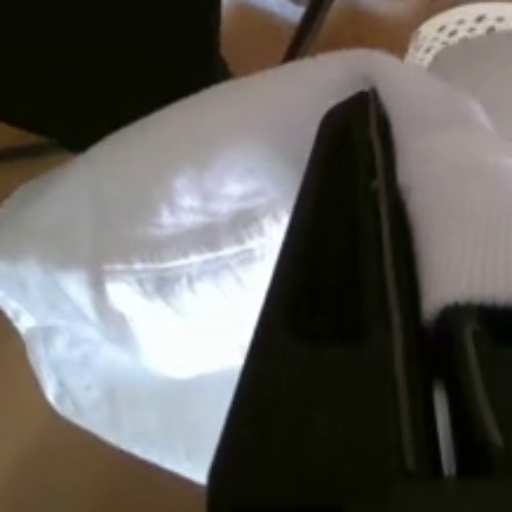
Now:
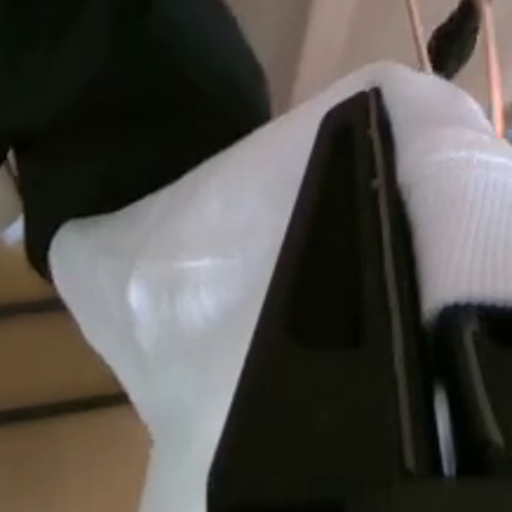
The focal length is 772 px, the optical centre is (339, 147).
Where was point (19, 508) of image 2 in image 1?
out of view
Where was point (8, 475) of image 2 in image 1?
out of view
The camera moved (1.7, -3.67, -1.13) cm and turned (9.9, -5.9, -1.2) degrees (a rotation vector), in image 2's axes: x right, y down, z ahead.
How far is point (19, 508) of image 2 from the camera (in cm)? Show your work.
Match in image 1: out of view, so can't triangulate
Estimated depth ~ 109.1 cm
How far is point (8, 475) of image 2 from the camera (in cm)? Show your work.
Match in image 1: out of view, so can't triangulate
Estimated depth ~ 111.1 cm
